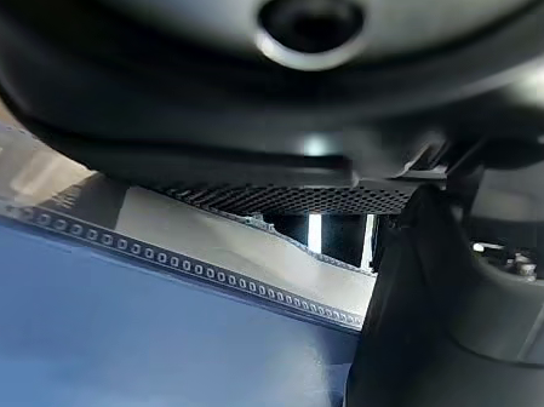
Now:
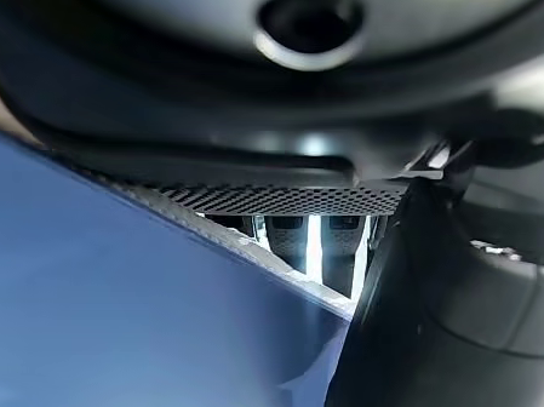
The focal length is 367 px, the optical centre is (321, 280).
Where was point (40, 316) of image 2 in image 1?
out of view
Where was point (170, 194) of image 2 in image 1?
on the gripper
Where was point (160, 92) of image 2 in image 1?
on the gripper
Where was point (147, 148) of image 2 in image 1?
on the gripper
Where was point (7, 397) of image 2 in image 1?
out of view
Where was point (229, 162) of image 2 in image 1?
on the gripper
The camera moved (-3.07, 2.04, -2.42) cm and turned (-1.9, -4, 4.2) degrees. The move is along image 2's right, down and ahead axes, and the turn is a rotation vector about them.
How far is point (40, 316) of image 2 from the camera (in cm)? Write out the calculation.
Match in image 1: out of view, so can't triangulate
Estimated depth ≈ 8.8 cm
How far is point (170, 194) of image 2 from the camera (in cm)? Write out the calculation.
Match in image 1: it moves with the camera, so can't triangulate
Estimated depth ≈ 8.0 cm
